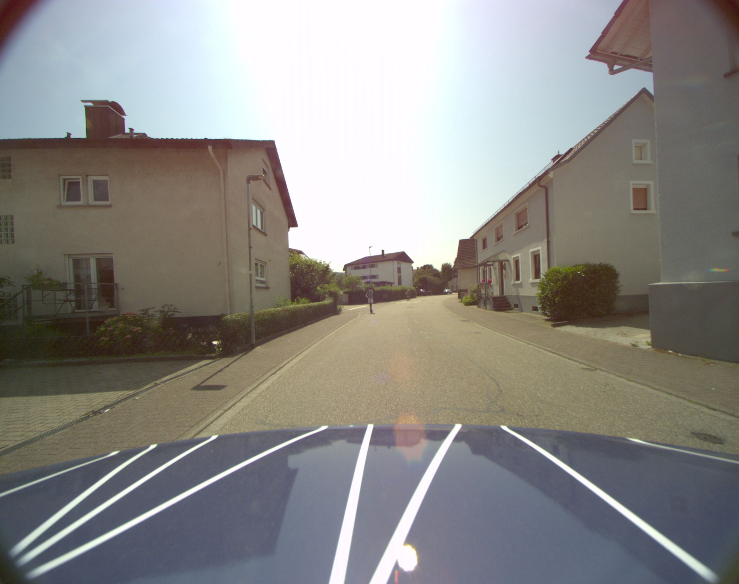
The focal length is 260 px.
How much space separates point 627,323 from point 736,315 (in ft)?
18.0

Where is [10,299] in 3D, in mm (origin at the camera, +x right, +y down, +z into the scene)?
(-12595, 167, 9057)

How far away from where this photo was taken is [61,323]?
8912mm

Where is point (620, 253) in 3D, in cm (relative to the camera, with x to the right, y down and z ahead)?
(1064, -175, 1107)

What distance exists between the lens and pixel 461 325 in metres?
11.8

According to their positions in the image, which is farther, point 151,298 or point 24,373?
point 151,298

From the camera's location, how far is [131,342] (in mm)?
6430

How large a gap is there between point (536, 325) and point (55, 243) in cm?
1759

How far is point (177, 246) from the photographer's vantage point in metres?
9.21

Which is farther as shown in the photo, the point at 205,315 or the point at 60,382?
the point at 205,315

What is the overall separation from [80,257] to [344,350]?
32.2 feet

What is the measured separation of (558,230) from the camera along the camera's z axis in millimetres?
10641

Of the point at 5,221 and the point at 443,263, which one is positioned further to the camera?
the point at 443,263

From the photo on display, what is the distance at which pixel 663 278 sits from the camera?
17.6ft

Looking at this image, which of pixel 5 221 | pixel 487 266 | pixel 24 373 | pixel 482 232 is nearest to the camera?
pixel 24 373

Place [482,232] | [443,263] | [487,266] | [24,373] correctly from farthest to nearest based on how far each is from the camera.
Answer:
[443,263], [482,232], [487,266], [24,373]

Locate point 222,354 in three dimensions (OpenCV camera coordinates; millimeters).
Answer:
(-3732, 1504, 6540)

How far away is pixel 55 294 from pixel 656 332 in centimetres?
1561

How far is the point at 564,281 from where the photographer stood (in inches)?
371

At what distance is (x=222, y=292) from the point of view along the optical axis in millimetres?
9333

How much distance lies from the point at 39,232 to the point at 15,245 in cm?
89

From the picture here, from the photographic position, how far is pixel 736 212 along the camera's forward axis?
444 centimetres

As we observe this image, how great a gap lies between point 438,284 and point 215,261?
74.1 m
